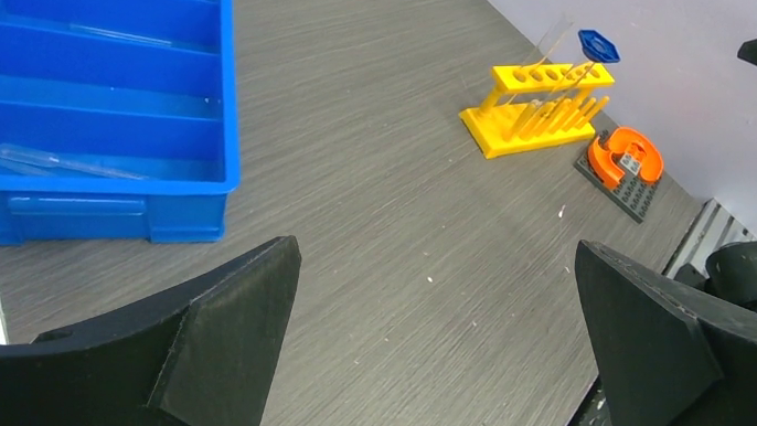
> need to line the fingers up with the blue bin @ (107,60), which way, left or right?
left
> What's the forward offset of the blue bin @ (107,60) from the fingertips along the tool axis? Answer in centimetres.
around 28.0 cm
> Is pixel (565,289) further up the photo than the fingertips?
no
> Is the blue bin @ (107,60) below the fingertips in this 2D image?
no
